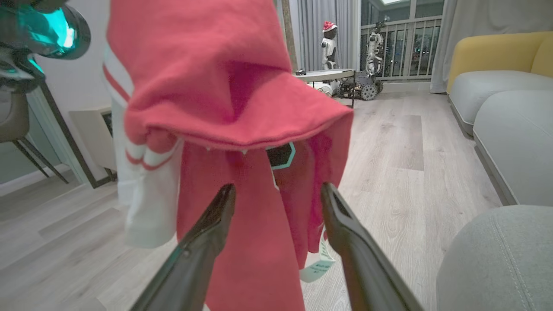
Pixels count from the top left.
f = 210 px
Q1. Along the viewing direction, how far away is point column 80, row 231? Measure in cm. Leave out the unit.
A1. 101.9

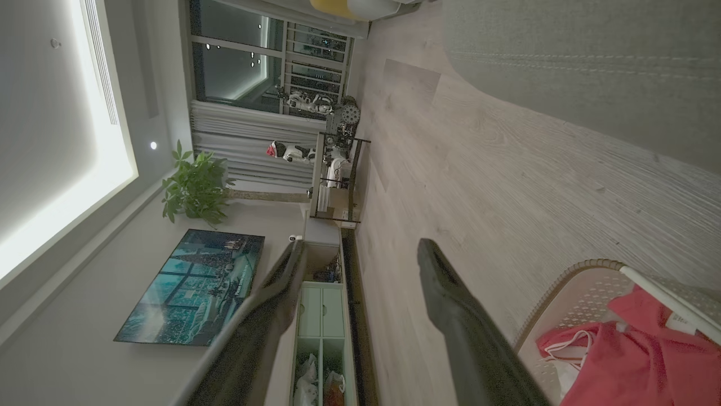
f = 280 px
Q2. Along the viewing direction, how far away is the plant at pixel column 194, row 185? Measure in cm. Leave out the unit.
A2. 285.6

